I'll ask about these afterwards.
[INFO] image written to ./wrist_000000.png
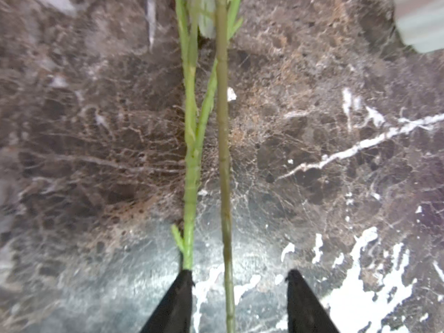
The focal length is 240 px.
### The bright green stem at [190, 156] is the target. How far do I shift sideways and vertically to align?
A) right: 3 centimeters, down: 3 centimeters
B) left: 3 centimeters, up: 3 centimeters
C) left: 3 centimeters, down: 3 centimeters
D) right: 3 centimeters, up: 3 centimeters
B

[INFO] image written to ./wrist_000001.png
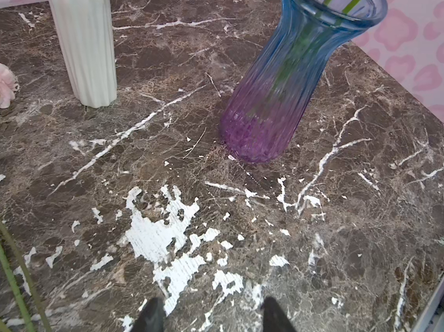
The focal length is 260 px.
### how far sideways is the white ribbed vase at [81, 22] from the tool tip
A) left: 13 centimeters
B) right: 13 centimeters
A

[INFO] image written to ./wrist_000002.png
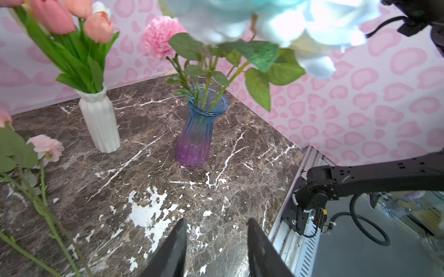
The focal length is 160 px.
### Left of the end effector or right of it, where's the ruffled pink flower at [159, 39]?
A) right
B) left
B

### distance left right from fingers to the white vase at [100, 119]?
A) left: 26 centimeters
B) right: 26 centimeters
A

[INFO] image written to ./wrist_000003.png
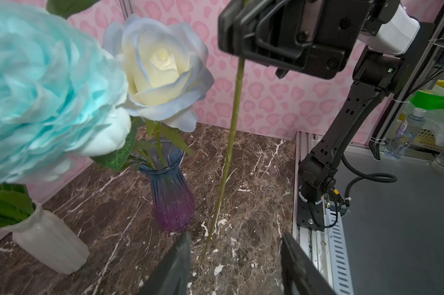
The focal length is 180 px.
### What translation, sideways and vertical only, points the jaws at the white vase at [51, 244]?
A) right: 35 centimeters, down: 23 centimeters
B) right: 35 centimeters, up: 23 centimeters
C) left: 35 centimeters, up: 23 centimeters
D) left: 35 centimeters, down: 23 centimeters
D

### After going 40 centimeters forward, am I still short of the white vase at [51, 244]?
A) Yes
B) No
B

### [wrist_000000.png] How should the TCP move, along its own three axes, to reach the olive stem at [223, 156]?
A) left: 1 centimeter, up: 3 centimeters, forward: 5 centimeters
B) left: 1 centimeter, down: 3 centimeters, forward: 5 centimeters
A

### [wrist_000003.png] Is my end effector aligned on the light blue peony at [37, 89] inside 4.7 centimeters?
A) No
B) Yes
A

